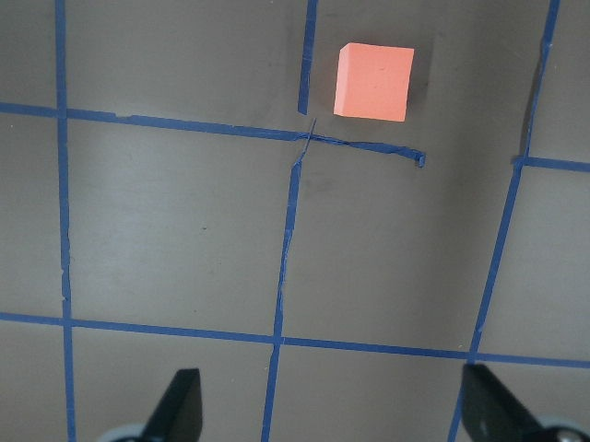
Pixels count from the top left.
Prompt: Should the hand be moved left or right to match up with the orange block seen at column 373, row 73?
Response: right

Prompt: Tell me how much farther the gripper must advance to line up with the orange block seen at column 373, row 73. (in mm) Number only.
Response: 232

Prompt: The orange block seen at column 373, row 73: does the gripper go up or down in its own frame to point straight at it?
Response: up

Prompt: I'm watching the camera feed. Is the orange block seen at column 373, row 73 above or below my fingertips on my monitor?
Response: above

